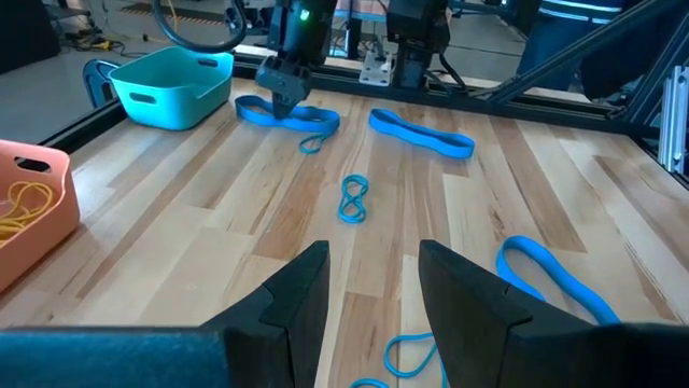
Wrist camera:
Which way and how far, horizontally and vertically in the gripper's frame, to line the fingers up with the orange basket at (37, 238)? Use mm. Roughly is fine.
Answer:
left 232 millimetres and down 57 millimetres
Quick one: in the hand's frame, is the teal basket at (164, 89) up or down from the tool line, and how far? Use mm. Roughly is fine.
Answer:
up 35 millimetres
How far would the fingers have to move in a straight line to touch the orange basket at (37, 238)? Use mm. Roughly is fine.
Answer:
270 millimetres
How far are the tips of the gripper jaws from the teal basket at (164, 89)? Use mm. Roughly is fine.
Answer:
378 millimetres
